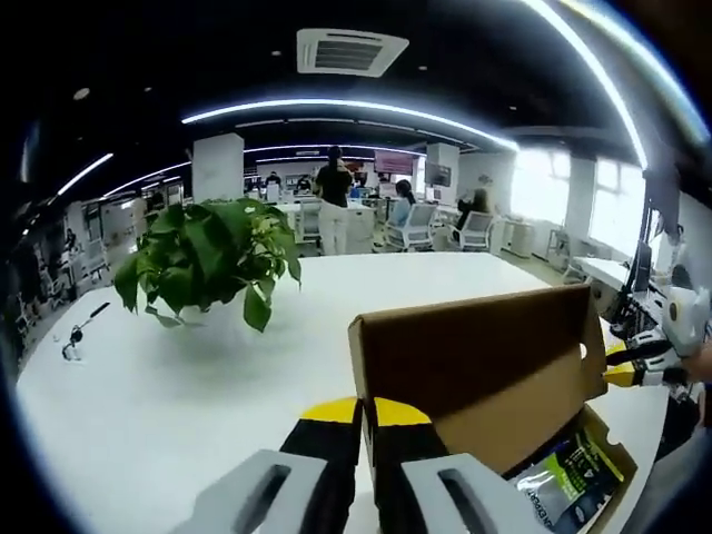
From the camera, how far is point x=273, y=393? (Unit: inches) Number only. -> 12.9
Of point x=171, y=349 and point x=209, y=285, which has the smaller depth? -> point x=209, y=285
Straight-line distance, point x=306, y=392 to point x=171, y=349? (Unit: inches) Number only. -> 13.3
